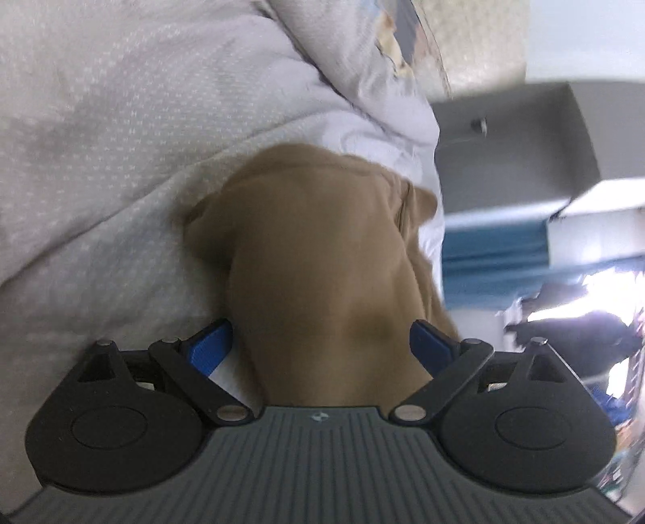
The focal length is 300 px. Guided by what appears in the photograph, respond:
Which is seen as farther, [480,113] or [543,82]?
[480,113]

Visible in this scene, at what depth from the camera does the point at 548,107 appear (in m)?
1.142

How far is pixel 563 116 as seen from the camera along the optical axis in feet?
3.578

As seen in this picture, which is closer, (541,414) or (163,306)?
(541,414)

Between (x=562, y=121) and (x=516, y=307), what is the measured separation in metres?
1.457

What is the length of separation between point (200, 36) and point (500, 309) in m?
2.087

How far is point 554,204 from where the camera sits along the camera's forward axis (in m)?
1.348

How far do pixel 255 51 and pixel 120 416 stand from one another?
0.254 metres

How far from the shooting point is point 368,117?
454 mm

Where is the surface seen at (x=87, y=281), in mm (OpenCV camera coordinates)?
(-96, 11, 95)

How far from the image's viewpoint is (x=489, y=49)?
29.00 inches

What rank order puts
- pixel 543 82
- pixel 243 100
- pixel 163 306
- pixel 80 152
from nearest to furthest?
pixel 80 152 → pixel 163 306 → pixel 243 100 → pixel 543 82

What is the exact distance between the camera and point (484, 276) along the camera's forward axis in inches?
86.70

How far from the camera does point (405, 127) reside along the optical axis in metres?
0.550

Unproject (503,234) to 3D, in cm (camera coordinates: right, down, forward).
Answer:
(144.6, -15.3, 215.0)

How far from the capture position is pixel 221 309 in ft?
0.518

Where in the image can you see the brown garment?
(322,262)

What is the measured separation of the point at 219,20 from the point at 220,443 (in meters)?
0.249
